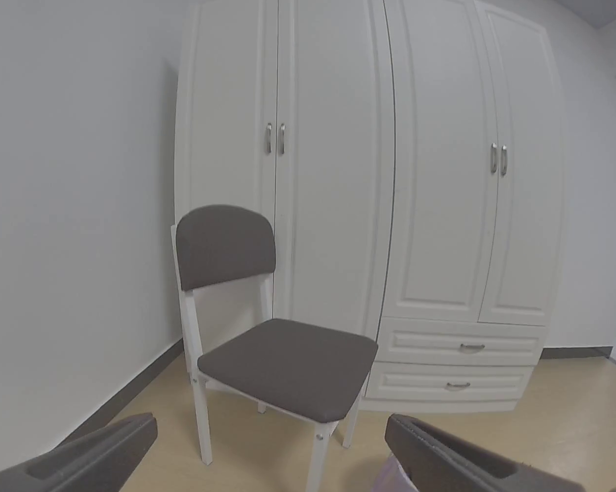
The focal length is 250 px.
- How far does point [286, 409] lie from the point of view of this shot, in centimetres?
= 41.1
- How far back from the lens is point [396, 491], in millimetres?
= 396
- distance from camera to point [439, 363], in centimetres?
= 89.8
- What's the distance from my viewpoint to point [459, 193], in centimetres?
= 84.6
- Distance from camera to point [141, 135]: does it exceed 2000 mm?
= No.
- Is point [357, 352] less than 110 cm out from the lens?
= Yes.
